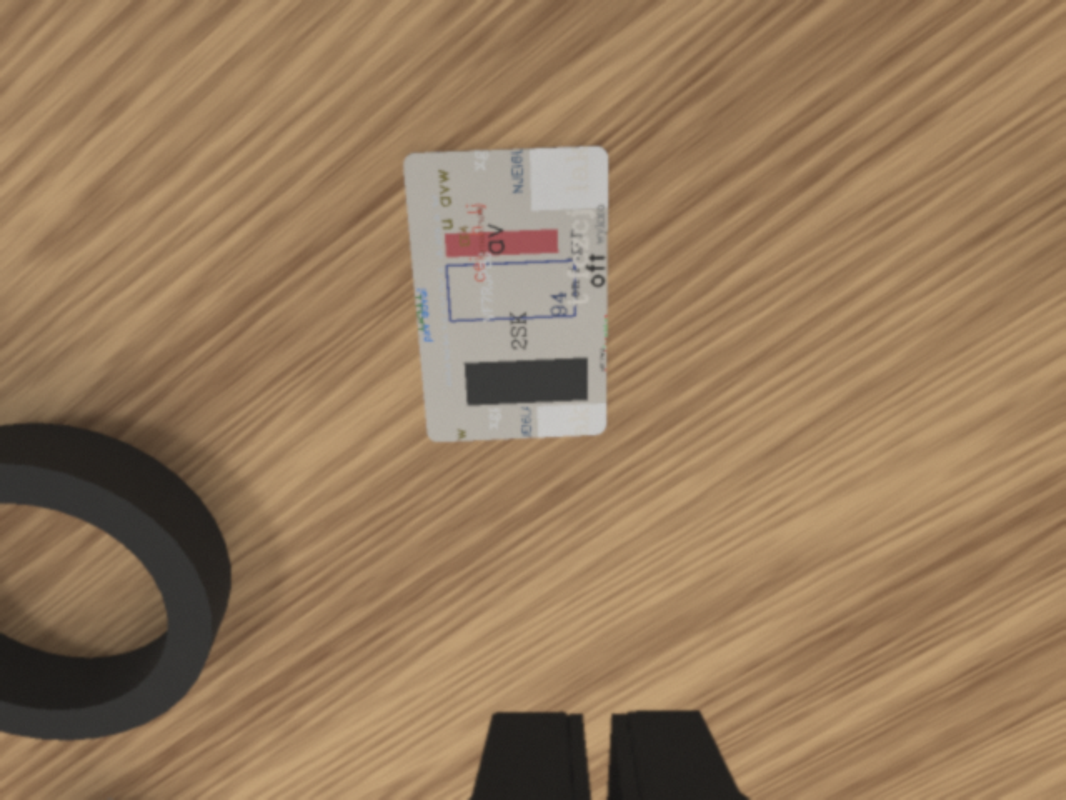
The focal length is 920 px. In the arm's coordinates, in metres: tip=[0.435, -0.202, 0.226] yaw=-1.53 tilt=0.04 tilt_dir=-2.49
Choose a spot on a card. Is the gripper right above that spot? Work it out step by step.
Card: at (510, 290)
Spot straight below the gripper: (533, 309)
Offset right in the picture ≈ -0.007 m
Offset up in the picture ≈ 0.006 m
Picture right, in the arm's axes = (cos(yaw), sin(yaw)) = (cos(-1.53), sin(-1.53)) = (0.041, -0.999)
Picture up, in the arm's axes = (-sin(yaw), cos(yaw)) = (0.999, 0.041)
Move = offset right × picture right + offset up × picture up = -0.007 × (0.041, -0.999) + 0.006 × (0.999, 0.041) = (0.006, 0.007) m
Target = tip + move = (0.435, -0.202) + (0.006, 0.007) = (0.441, -0.195) m
Length of the move = √(0.006² + 0.007²) = 0.009 m
Lined up (within 0.02 m)? 0.009 < 0.02, so yes
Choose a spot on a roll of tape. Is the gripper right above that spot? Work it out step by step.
Roll of tape: at (164, 544)
Spot straight below the gripper: (533, 309)
Offset right in the picture ≈ -0.107 m
Offset up in the picture ≈ -0.062 m
Picture right, in the arm's axes = (cos(yaw), sin(yaw)) = (cos(-1.53), sin(-1.53)) = (0.041, -0.999)
Picture up, in the arm's axes = (-sin(yaw), cos(yaw)) = (0.999, 0.041)
Move = offset right × picture right + offset up × picture up = -0.107 × (0.041, -0.999) + (-0.062) × (0.999, 0.041) = (-0.066, 0.104) m
Target = tip + move = (0.435, -0.202) + (-0.066, 0.104) = (0.369, -0.098) m
Length of the move = √((-0.066)² + 0.104²) = 0.123 m
Lined up (within 0.02 m)? 0.123 ≥ 0.02, so no
